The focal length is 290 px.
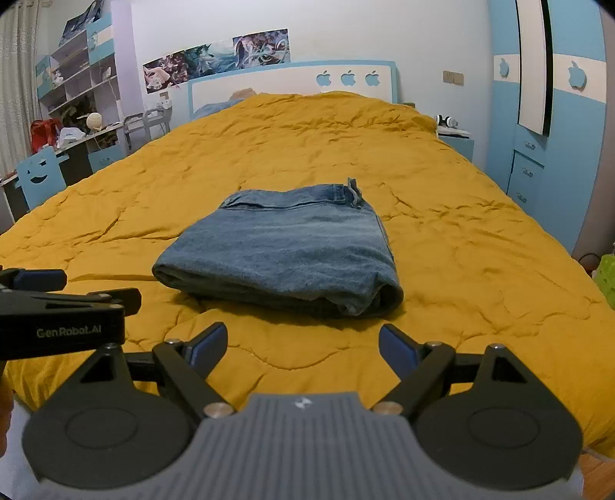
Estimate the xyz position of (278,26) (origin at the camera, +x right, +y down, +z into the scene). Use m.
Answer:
(-0.202, -1.795, 1.670)

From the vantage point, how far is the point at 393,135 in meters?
1.163

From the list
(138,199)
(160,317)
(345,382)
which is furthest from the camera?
(138,199)

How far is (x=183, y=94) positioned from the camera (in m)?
2.040

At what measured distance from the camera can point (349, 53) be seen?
1.751 m

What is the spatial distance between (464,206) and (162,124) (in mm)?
2340

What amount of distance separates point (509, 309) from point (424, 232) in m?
0.200

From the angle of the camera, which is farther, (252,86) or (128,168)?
(252,86)

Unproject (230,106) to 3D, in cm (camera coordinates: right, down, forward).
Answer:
(-49.2, -100.4, 164.9)

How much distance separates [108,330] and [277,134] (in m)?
1.366

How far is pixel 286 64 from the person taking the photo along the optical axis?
181.1 centimetres

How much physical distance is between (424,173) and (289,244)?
55.7 centimetres

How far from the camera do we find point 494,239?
376 millimetres

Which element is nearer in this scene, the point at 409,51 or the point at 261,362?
the point at 261,362

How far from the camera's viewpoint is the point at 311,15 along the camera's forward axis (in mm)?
1596

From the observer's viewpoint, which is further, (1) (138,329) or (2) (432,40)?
(2) (432,40)

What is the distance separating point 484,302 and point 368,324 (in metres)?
0.135

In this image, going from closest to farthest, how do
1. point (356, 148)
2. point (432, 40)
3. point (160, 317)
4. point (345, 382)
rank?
point (345, 382) < point (160, 317) < point (356, 148) < point (432, 40)

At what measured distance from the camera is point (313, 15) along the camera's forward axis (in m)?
1.595

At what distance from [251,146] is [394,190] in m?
0.777

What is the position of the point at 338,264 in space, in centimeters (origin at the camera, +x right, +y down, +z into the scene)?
(3.0, 0.5, 26.3)

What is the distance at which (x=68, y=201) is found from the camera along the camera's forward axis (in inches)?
30.73

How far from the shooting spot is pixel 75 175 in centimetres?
193.8
